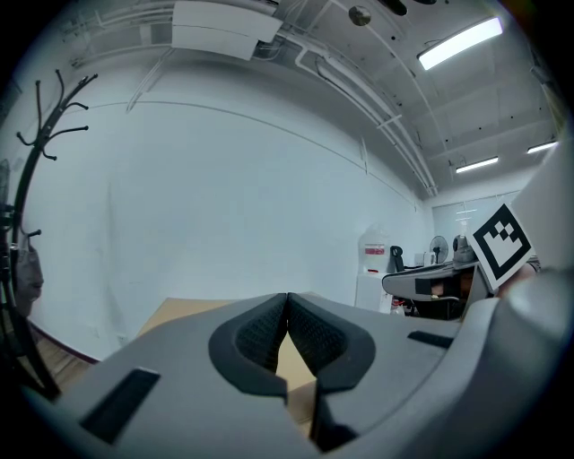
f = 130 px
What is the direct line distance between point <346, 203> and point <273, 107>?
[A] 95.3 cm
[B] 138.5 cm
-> B
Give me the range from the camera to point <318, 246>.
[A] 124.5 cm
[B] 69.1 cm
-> A
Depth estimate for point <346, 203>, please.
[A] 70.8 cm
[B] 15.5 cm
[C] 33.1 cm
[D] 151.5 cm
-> D
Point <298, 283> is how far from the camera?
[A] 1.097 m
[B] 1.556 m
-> A
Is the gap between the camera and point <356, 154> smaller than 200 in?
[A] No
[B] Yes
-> B
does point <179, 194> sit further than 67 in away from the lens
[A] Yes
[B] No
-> B
